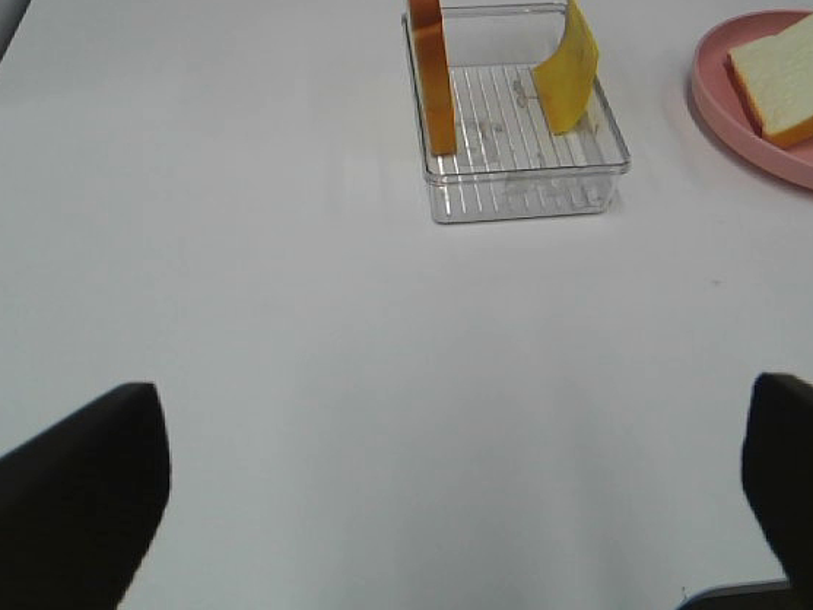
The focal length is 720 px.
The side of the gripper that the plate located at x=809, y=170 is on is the right.
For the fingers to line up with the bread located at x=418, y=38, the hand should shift 1.8 centimeters to the left.
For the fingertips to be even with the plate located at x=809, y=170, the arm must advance 36.5 centimeters.
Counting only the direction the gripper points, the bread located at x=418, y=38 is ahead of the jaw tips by 35.8 centimeters.
